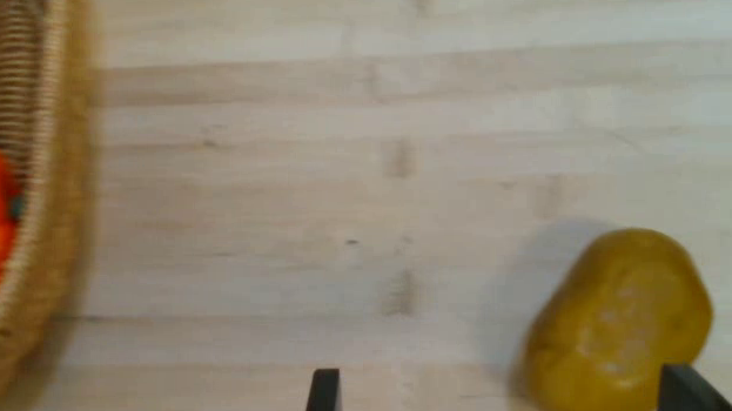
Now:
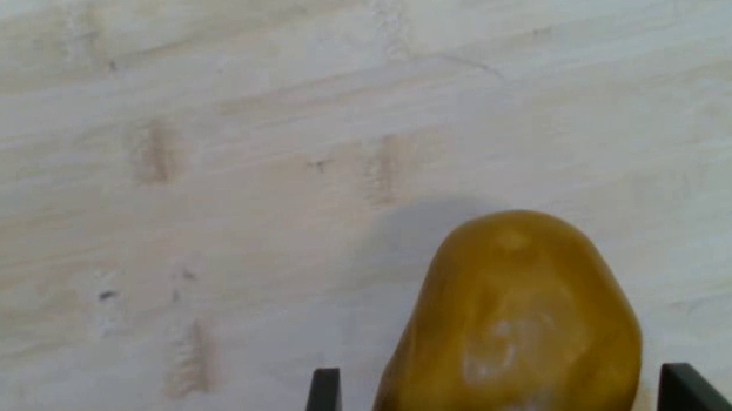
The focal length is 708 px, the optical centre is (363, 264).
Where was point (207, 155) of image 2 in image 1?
[433, 166]
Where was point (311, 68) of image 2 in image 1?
[513, 124]
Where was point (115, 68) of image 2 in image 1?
[381, 102]
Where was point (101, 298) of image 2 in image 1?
[347, 243]
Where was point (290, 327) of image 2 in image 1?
[470, 284]
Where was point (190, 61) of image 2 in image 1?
[433, 106]
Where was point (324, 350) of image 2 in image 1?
[491, 303]
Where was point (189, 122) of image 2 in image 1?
[425, 144]
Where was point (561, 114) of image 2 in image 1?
[679, 182]
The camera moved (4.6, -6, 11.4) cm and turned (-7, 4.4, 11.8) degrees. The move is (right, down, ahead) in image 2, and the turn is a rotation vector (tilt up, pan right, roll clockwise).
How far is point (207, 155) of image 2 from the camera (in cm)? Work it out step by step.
Same point in image 1: (433, 166)
Lens distortion: small
With the camera's turn undone = (433, 166) rotated by (7, -4.4, -11.8) degrees = (349, 70)
Disparity in x = 349 − 207 = 142 px
Pixels from centre = 349 − 363 = -14 px
Depth = (focal length × move right − pixels from centre × move ahead) / disparity = (708 × 4.6 − (-14) × 11.4) / 142 = (3256.8 − (-159.6)) / 142 = 3416.4 / 142 = 24.1 cm
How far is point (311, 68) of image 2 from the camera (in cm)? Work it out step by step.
Same point in image 1: (513, 124)
Lens distortion: small
With the camera's turn undone = (513, 124) rotated by (7, -4.4, -11.8) degrees = (420, 11)
Disparity in x = 420 − 311 = 109 px
Pixels from centre = 420 − 363 = 57 px
Depth = (focal length × move right − pixels from centre × move ahead) / disparity = (708 × 4.6 − 57 × 11.4) / 109 = (3256.8 − 649.8) / 109 = 2607 / 109 = 23.9 cm
